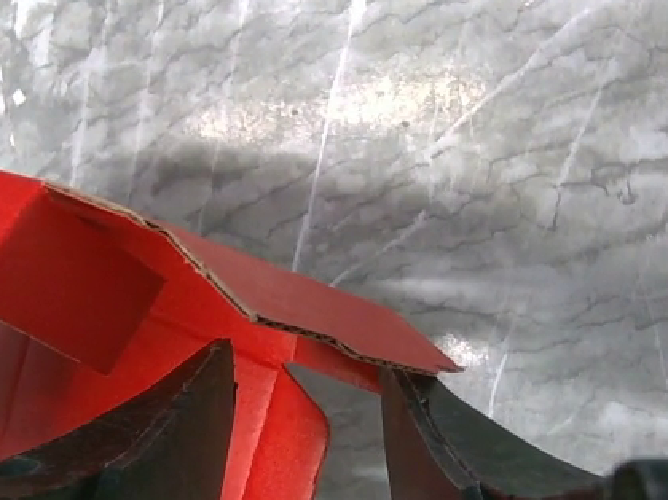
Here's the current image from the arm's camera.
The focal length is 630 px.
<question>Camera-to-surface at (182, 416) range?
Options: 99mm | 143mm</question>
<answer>99mm</answer>
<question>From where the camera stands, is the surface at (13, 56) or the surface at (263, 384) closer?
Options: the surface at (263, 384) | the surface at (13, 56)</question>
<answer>the surface at (263, 384)</answer>
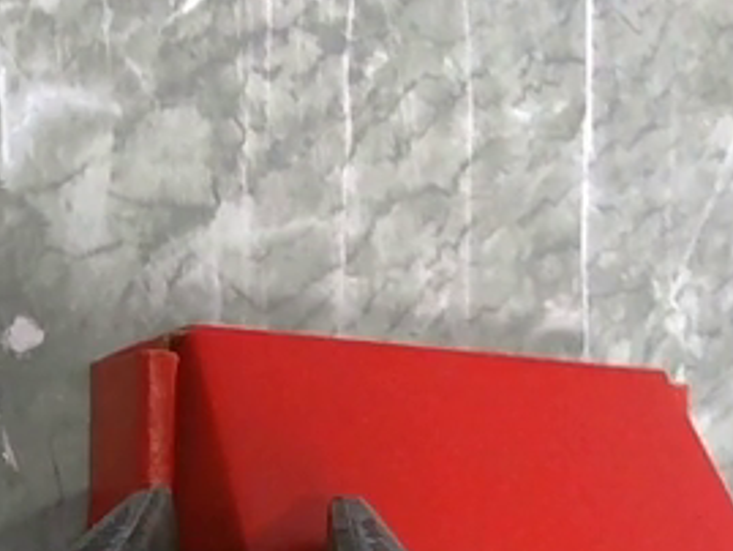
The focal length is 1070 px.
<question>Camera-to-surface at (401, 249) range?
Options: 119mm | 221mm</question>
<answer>221mm</answer>
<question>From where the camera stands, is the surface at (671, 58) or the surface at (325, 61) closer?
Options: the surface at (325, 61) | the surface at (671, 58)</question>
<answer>the surface at (325, 61)</answer>
